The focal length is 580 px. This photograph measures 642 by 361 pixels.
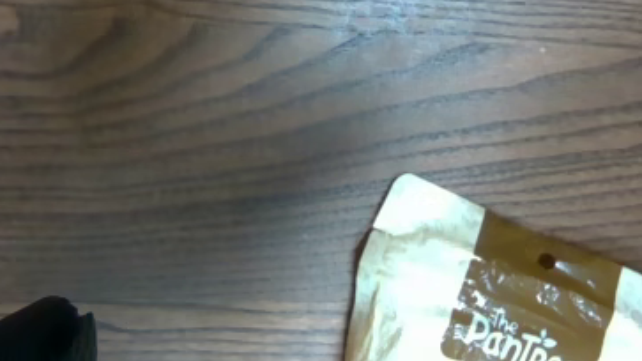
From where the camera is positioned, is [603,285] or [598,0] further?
[603,285]

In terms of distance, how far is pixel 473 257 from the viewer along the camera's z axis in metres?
0.25

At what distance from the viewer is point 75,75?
22.9cm

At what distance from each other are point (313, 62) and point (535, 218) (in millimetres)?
123

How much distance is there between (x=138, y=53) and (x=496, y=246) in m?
0.17

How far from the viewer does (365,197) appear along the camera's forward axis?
0.25 m

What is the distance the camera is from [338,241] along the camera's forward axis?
0.26 m

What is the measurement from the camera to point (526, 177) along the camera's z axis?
0.25 meters

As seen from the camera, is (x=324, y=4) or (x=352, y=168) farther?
(x=352, y=168)

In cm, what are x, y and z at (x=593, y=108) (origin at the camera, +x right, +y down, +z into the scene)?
(12.1, -3.2, 24.6)

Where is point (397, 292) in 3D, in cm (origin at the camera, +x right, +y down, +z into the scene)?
(3.2, 4.7, 24.4)

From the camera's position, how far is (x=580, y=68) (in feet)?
0.79

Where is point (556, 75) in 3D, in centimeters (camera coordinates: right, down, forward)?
(10.2, -4.6, 24.0)

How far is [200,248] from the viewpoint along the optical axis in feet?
0.83

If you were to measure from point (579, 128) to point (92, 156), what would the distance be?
20.8cm

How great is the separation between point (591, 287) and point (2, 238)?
0.25 metres

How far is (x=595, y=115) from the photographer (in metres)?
0.25

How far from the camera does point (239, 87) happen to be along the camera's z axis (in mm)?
234

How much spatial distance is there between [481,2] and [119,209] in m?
0.17

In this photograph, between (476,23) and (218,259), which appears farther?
(218,259)
